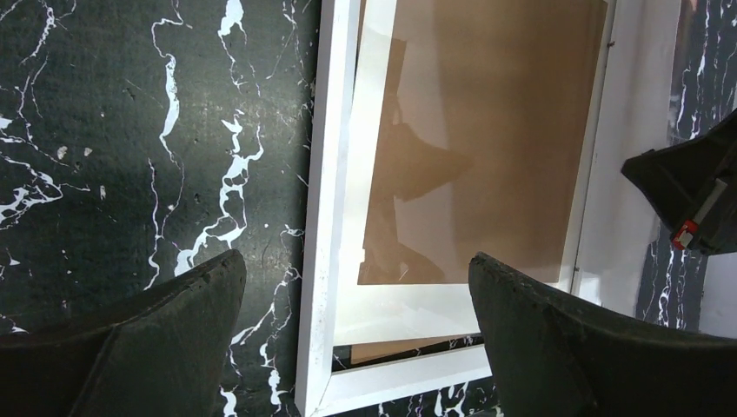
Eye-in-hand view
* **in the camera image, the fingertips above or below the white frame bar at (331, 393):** Above.
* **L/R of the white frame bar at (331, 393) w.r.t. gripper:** Left.
